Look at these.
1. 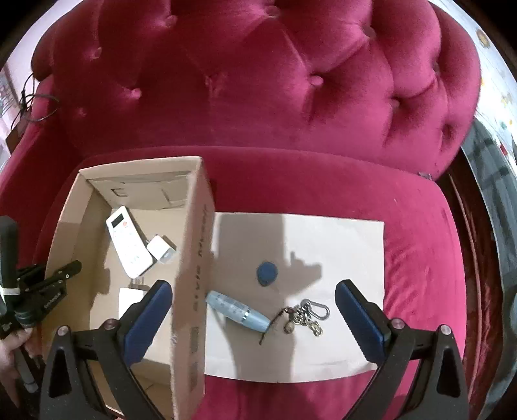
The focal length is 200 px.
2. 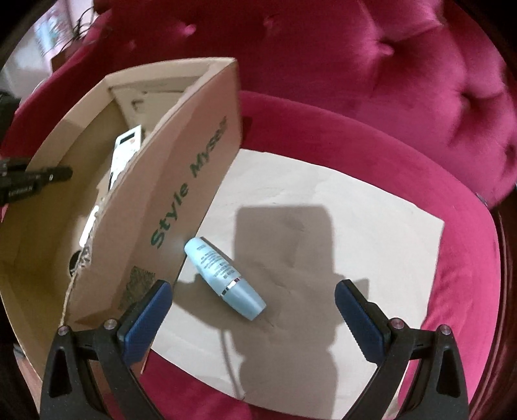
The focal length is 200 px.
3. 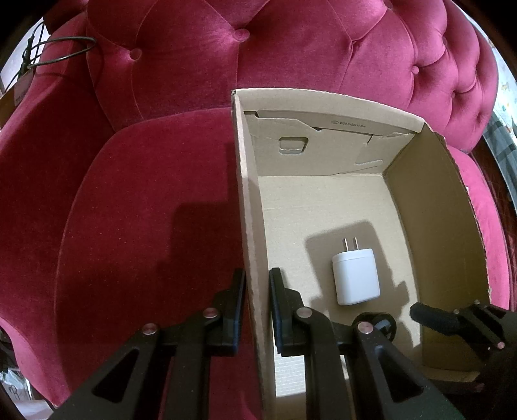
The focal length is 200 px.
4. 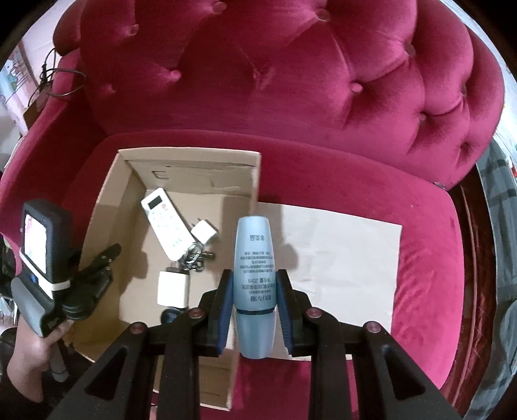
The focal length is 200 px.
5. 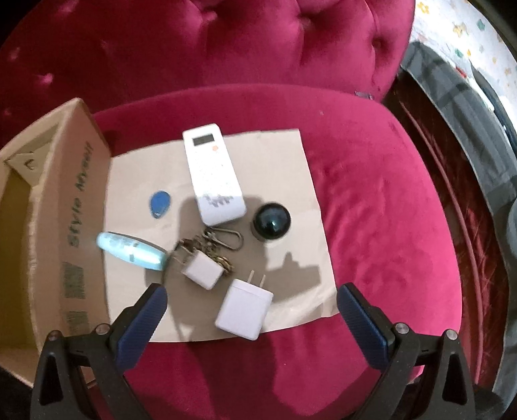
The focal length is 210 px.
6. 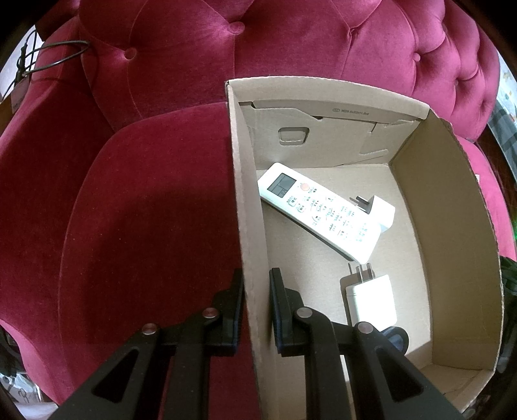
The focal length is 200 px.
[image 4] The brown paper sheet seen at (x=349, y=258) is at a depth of 11.6 in.
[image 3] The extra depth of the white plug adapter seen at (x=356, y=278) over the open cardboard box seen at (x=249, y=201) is 2.6 in.
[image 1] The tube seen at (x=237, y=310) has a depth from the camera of 8.9 in.
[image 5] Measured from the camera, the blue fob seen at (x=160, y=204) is 8.5 in away.
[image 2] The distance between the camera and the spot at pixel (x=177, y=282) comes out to 6.8 in.
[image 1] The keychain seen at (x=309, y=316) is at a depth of 9.5 in.
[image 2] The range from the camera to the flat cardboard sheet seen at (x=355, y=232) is 7.2 in.
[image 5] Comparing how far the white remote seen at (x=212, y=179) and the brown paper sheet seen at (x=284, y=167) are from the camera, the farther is the brown paper sheet.
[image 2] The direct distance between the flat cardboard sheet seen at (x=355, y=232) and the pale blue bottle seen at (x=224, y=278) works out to 5.2 in.
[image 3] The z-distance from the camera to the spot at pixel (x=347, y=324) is 6.5 in.
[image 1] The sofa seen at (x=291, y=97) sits 11.6 in from the camera.
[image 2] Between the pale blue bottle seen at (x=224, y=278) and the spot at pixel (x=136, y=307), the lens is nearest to the spot at pixel (x=136, y=307).
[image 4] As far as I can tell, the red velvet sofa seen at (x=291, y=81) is 10.9 in from the camera.
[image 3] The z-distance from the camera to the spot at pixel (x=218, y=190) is 8.8 in.
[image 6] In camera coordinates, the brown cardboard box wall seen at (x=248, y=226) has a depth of 3.3 in.
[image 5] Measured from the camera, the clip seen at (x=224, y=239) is 8.5 in away.
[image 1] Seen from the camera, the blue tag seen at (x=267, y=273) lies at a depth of 10.4 in.
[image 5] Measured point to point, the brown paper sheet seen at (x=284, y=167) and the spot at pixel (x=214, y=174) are 3.5 in apart.
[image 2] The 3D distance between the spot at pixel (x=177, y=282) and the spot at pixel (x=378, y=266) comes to 7.9 in.
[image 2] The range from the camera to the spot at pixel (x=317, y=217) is 7.6 in.
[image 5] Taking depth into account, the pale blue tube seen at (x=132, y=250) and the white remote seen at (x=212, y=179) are 4.5 in apart.
